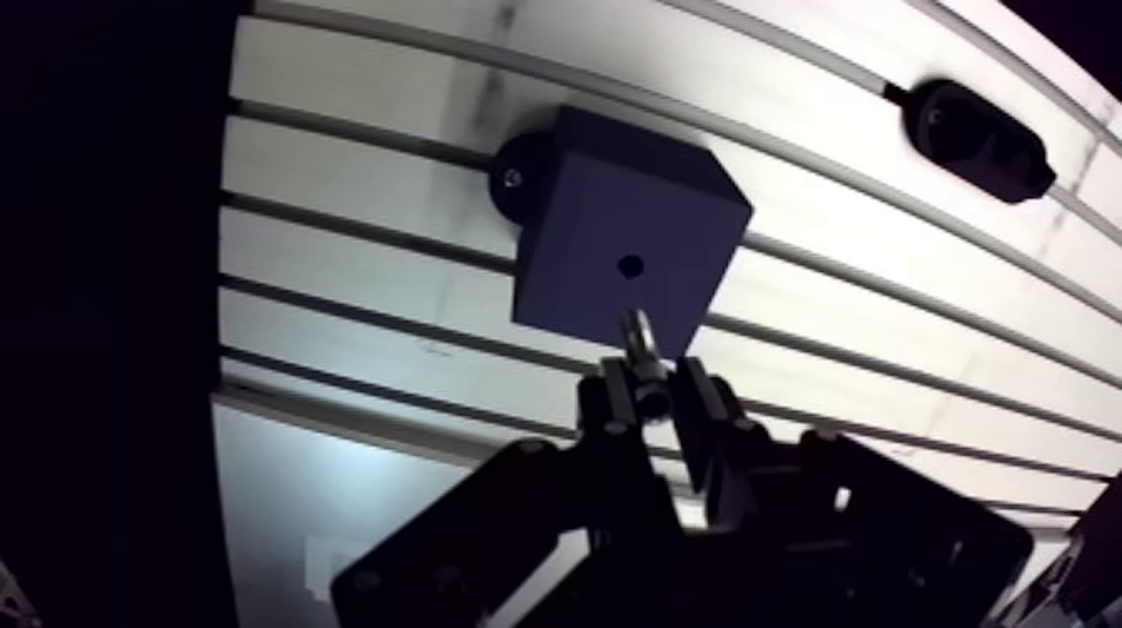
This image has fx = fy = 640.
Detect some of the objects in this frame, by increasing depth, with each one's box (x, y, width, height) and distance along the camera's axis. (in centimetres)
- dark purple box: [513, 107, 238, 250], 23.0 cm
- black plastic device: [900, 78, 155, 126], 25.8 cm

